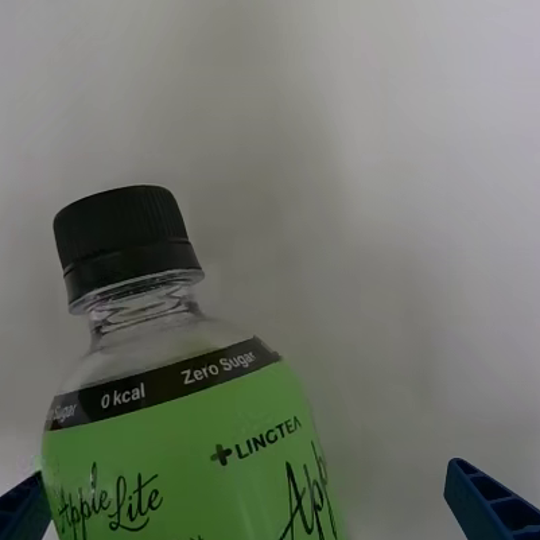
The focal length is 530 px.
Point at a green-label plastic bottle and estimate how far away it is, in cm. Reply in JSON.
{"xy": [213, 528], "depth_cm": 9.7}
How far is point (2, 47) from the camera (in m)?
0.163
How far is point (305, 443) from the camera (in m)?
0.113
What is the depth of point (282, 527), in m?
0.102
